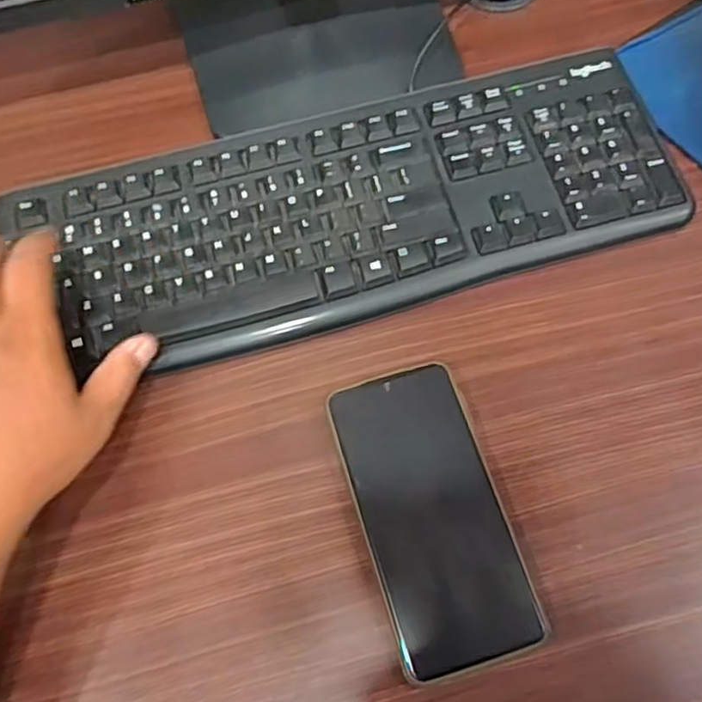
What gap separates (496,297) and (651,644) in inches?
8.30

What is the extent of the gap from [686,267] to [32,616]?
0.44m

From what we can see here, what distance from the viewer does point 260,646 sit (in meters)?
0.36

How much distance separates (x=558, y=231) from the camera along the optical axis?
1.398 feet

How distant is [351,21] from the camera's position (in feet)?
1.66

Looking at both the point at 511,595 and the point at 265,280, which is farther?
the point at 265,280

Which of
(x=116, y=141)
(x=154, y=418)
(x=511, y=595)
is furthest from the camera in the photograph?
(x=116, y=141)

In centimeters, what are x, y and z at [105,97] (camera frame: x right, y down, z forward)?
(-18.4, -19.0, 51.8)

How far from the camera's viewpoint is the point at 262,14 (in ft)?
1.71

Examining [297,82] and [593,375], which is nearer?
[593,375]

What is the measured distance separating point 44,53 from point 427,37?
0.958 feet

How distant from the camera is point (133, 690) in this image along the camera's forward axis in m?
0.35

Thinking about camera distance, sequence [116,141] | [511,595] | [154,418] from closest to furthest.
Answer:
[511,595] < [154,418] < [116,141]

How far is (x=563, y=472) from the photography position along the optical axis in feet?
1.25

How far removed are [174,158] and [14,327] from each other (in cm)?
17.2

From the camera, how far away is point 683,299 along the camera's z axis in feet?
1.36

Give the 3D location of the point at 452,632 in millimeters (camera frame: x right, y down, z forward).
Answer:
(52, 145, 341)

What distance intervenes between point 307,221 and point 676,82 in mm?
283

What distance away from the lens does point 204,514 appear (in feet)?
1.25

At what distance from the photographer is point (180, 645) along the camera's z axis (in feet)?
1.18

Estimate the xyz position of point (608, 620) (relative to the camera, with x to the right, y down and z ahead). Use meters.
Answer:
(0.136, 0.143, 0.348)

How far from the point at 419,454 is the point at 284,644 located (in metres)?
0.12
